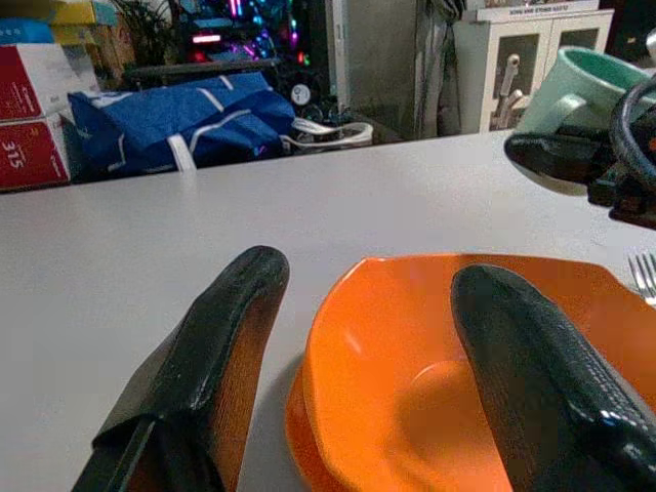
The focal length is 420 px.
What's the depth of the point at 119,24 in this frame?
Approx. 102.3 cm
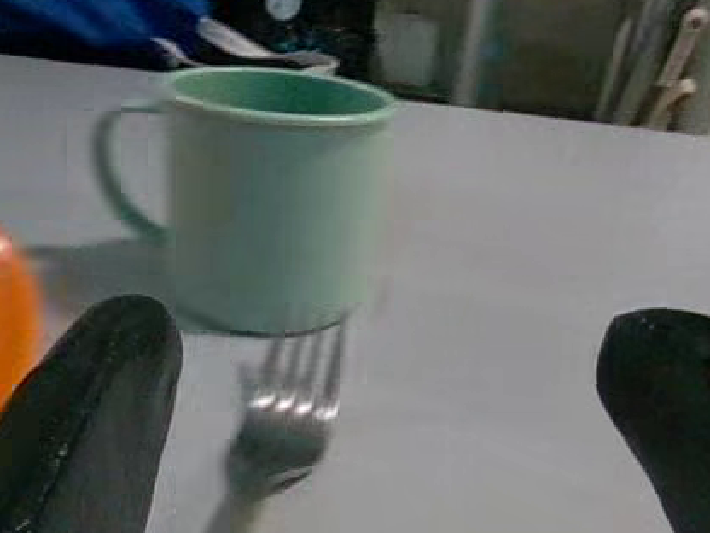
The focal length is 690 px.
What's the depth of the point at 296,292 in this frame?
Approx. 24.1 cm
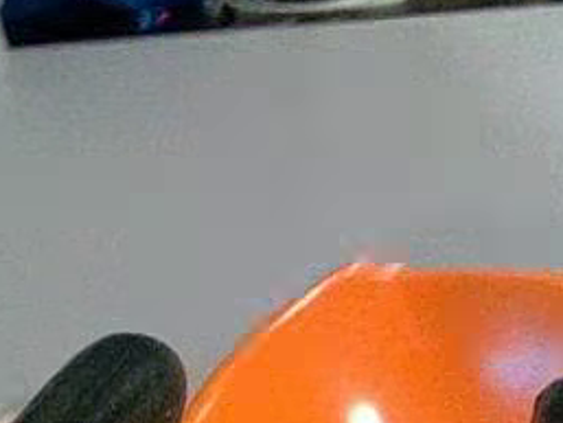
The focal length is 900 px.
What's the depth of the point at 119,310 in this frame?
Approx. 33.9 cm
